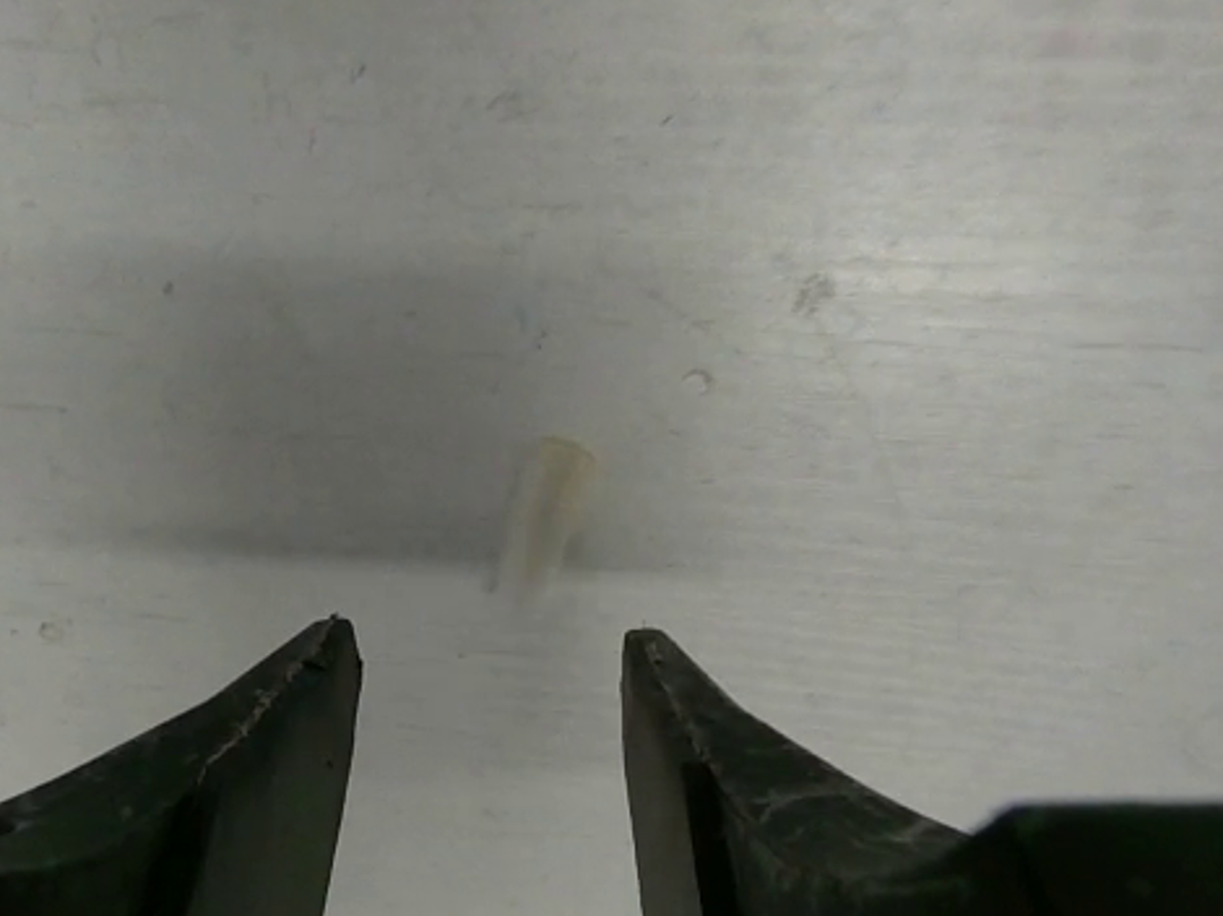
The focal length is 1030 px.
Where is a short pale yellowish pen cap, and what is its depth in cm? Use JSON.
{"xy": [545, 513], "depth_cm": 16.6}
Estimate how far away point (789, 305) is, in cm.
14.6
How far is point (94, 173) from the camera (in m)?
0.142
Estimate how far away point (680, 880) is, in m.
0.093
